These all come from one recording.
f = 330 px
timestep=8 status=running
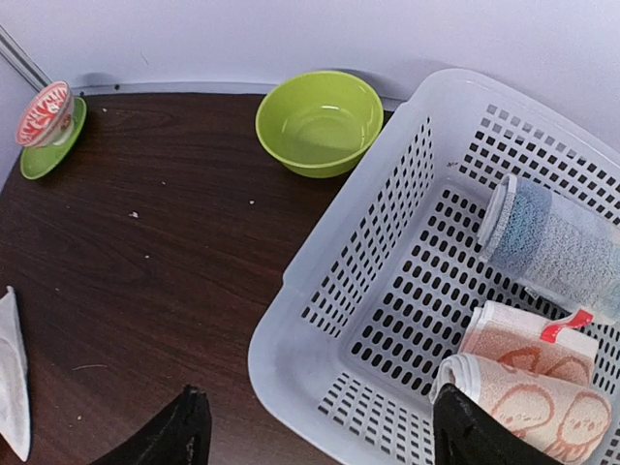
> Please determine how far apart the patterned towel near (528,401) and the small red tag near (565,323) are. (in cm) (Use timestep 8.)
6.1 cm
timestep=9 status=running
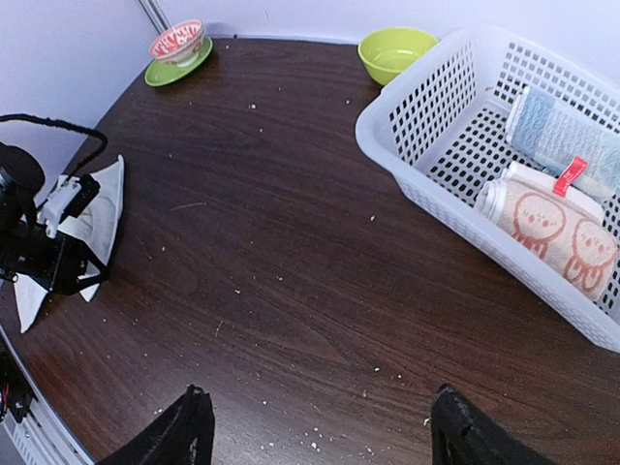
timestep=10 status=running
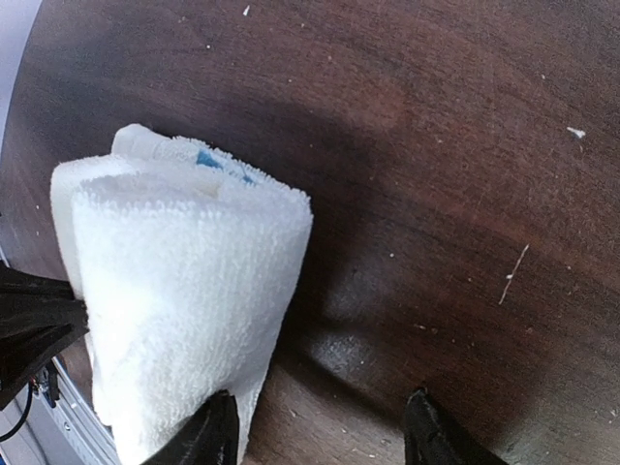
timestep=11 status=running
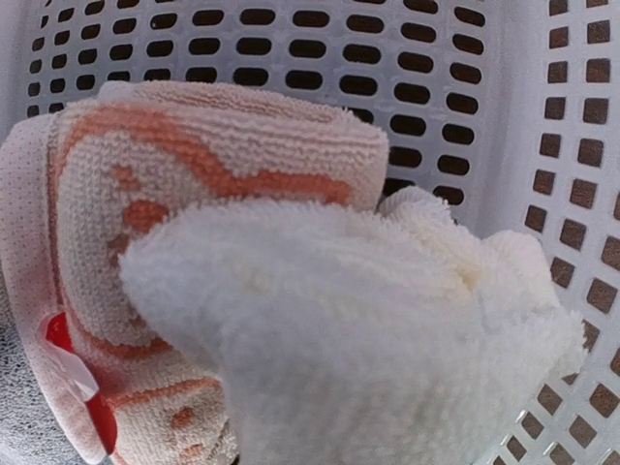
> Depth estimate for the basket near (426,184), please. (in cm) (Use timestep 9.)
22.5 cm
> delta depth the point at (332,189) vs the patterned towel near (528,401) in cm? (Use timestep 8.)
14.8 cm
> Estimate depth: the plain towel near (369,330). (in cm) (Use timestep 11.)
5.0 cm
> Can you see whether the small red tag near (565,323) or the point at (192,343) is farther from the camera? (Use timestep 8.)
the point at (192,343)
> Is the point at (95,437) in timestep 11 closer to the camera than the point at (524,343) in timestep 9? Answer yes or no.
yes
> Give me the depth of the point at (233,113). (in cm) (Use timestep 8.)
35.7 cm
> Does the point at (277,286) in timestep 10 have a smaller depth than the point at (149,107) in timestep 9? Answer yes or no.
yes
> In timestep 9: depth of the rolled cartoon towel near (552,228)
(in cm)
22.8 cm
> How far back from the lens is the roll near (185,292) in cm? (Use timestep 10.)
6.9 cm
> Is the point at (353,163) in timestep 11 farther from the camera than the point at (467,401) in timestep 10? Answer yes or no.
no
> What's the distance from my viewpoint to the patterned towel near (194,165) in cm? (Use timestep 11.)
5.1 cm
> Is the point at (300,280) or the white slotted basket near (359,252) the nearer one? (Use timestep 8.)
the point at (300,280)
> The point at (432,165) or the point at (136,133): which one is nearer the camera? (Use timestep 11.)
the point at (136,133)
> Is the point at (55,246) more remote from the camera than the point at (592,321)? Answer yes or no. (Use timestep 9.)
yes
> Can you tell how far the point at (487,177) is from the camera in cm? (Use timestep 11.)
9.4 cm
